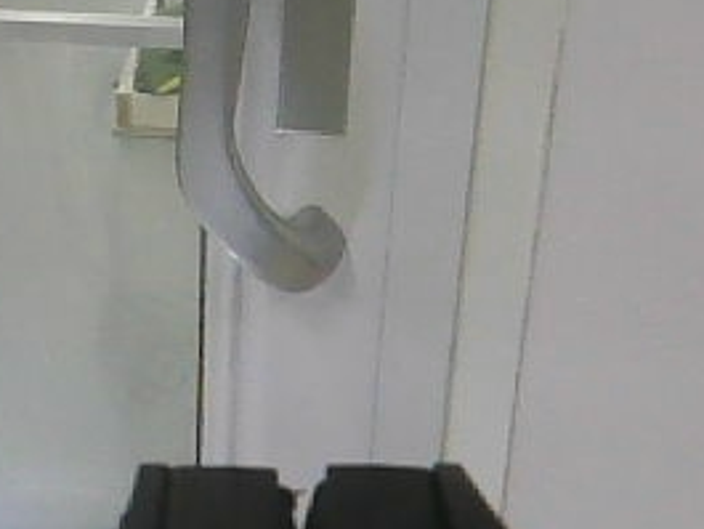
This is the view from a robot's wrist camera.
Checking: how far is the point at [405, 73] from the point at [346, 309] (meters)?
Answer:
The vector from the point at [405, 73] to the point at [346, 309] has a length of 0.099 meters.
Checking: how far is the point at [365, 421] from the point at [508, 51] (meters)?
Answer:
The vector from the point at [365, 421] to the point at [508, 51] has a length of 0.166 meters.
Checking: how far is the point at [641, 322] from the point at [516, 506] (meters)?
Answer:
The vector from the point at [641, 322] to the point at [516, 506] has a length of 0.103 meters.
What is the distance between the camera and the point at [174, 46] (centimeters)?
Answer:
The point at [174, 46] has a depth from the camera of 53.7 centimeters.
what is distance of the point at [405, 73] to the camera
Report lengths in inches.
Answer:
Measured from the camera, the point at [405, 73] is 19.6 inches away.
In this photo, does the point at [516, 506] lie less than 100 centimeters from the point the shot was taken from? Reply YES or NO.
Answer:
YES
